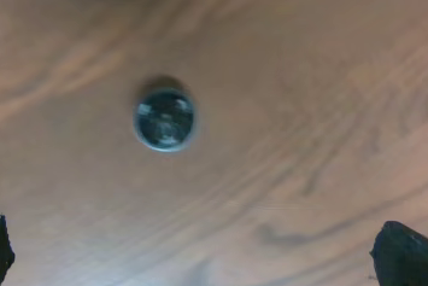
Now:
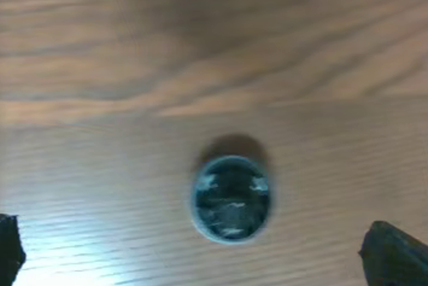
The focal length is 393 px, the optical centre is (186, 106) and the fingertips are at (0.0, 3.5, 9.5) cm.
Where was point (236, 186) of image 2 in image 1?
[166, 108]
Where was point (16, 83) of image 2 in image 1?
out of view
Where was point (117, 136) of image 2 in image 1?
[42, 117]
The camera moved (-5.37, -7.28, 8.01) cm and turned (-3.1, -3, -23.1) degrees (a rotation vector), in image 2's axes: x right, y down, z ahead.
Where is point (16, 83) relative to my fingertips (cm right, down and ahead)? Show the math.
Same point in image 1: out of view, so can't triangulate
Estimated depth: about 24.8 cm
Right of the camera = (x - centre x) * depth / focal length = (16 - 186) * 24.8 / 393 = -10.7 cm
Down from the camera = (y - centre y) * depth / focal length = (83 - 106) * 24.8 / 393 = -1.5 cm
Offset = (right, down, depth) - fingertips = (-10.7, -1.5, 24.8) - (0.0, 3.5, 9.5) = (-10.7, -5.0, 15.3) cm
Would the fingertips close on that exact spot? no
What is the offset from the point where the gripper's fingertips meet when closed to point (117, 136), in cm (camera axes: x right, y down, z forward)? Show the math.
Same point in image 1: (42, 117)
Lens distortion: small
Corrected for the turn = (42, 117) rotated by (3.1, 3, 23.1) degrees = (75, 44)
Shift in y = 44 - 136 = -92 px
Pixels from centre = 44 - 106 = -62 px
Depth = (focal length * move down - pixels from centre * move ahead) / shift = (393 * (-7.28) - (-62) * 8.01) / (-92) = (-2861.04 - (-496.62)) / (-92) = -2364.42 / (-92) = 25.7 cm
Right of the camera = (x - centre x) * depth / focal length = (117 - 186) * 25.7 / 393 = -4.5 cm
Down from the camera = (y - centre y) * depth / focal length = (136 - 106) * 25.7 / 393 = 2.0 cm
Offset = (right, down, depth) - fingertips = (-4.5, 2.0, 25.7) - (0.0, 3.5, 9.5) = (-4.5, -1.5, 16.2) cm
Would the fingertips close on that exact spot? no
